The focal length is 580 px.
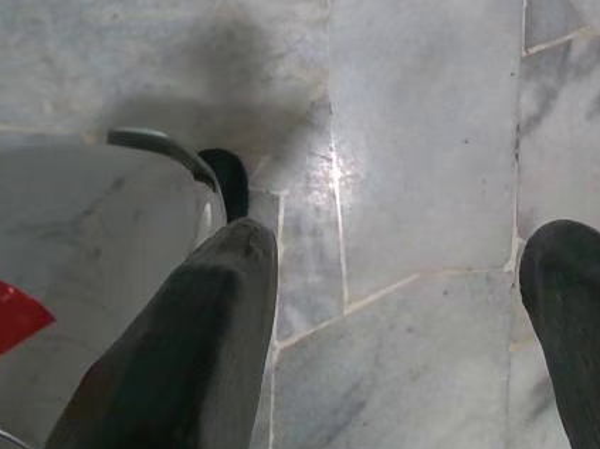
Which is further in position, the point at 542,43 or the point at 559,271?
the point at 542,43

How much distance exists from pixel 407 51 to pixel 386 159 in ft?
0.392

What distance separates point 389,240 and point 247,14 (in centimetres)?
28.8

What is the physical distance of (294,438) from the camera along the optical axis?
26.70 inches

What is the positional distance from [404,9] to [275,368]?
0.426m

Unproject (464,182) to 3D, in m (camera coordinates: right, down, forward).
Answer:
(0.188, -0.048, 0.640)

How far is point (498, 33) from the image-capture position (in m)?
0.614

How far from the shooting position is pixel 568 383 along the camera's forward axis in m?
0.081

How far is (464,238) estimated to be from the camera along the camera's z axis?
2.129 ft

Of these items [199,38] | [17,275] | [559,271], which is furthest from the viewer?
[199,38]

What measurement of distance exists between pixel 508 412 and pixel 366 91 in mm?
419

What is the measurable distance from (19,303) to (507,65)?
1.975 feet

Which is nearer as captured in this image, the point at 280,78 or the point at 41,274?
the point at 41,274

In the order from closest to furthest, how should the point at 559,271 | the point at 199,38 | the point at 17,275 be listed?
1. the point at 559,271
2. the point at 17,275
3. the point at 199,38

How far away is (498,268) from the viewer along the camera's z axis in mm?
655

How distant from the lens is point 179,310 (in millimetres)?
70

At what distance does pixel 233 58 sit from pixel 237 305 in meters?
0.572

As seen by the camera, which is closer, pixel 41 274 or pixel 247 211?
pixel 41 274

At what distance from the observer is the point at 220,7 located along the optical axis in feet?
1.971

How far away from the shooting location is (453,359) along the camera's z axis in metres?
0.668

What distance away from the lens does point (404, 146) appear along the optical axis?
0.632m

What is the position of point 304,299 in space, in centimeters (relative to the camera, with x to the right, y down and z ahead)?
(0.6, 8.5, 65.4)

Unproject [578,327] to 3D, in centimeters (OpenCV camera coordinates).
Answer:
(3.8, 1.4, 7.6)
